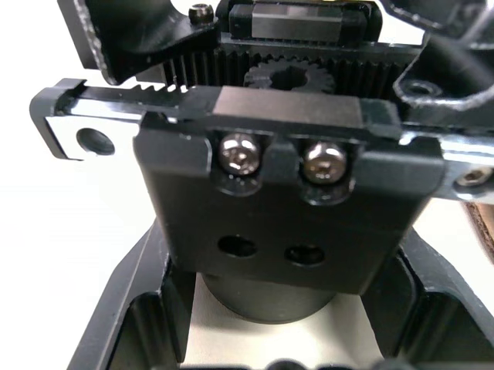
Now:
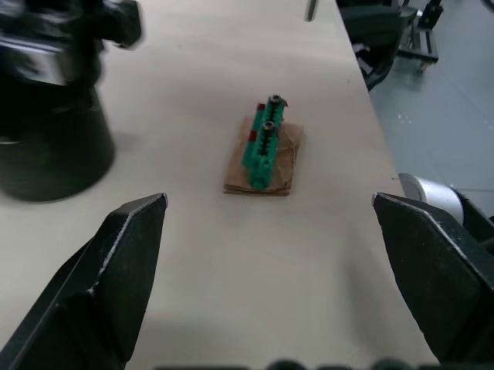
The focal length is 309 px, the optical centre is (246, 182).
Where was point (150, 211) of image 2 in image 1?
on the gripper
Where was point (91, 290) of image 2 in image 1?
on the gripper
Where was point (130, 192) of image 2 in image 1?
hidden
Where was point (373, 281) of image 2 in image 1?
out of view
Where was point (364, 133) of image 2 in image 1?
out of view
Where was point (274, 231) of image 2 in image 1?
out of view
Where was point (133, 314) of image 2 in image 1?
on the gripper
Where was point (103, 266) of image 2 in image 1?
on the gripper
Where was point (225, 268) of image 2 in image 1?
out of view
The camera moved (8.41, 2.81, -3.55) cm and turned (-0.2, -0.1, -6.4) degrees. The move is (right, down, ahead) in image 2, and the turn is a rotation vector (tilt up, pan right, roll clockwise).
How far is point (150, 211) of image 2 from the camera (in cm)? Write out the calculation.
Match in image 1: it moves with the camera, so can't triangulate
Estimated depth ≈ 8.6 cm
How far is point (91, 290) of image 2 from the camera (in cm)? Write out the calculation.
Match in image 1: it moves with the camera, so can't triangulate
Estimated depth ≈ 5.7 cm
